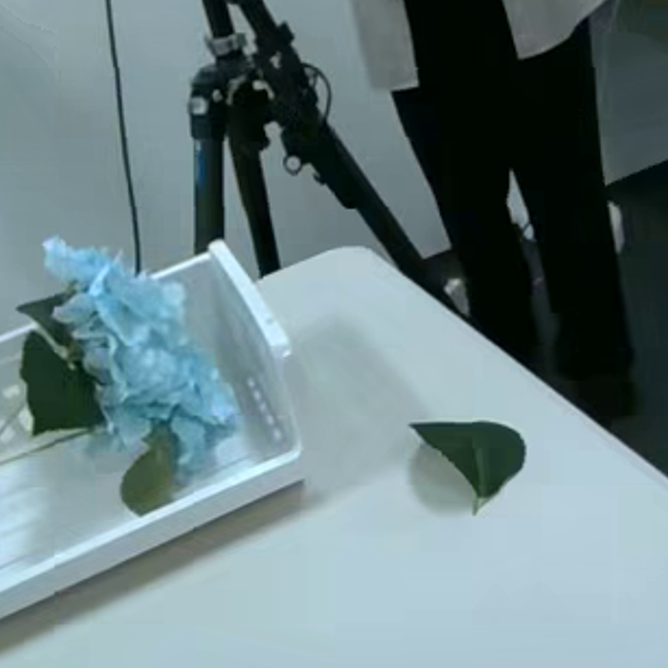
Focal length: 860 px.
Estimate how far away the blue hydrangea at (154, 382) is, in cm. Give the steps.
Physical size ≈ 19.4 cm
Opposite edges: (92, 249), (195, 468)
Apparent size = √((195 − 92)² + (468 − 249)²) = 242 px
Depth = focal length × physical size ÷ apparent size = 860 × 19.4 ÷ 242 = 68.9 cm
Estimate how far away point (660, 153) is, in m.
2.755
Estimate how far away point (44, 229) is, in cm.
222.2
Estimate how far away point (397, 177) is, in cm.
253.2
